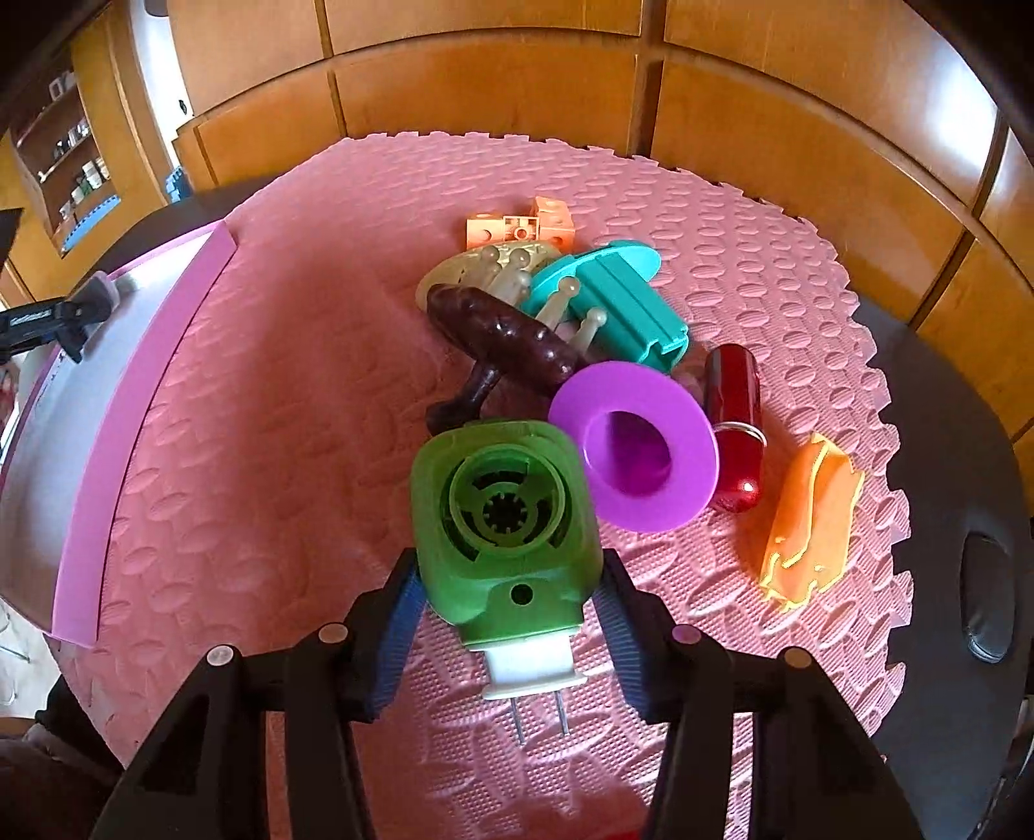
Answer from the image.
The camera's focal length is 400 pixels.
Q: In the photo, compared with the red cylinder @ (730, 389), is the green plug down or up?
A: down
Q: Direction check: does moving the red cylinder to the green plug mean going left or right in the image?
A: left
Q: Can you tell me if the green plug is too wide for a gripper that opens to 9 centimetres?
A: no
